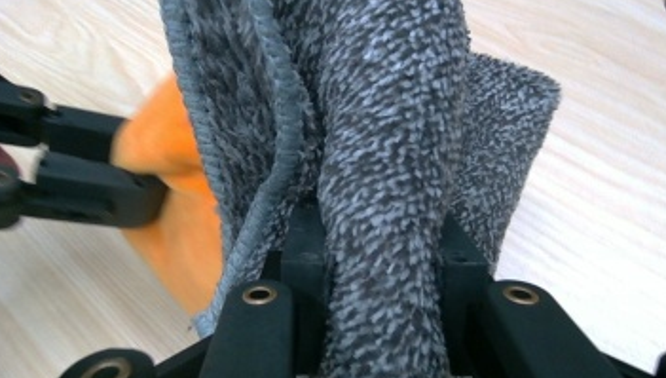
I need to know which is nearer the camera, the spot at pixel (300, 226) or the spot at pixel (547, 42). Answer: spot at pixel (300, 226)
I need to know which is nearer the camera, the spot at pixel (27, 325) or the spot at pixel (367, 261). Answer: spot at pixel (367, 261)
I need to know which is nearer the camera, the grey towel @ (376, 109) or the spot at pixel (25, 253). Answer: grey towel @ (376, 109)
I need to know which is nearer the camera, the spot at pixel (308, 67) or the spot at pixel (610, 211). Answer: spot at pixel (308, 67)
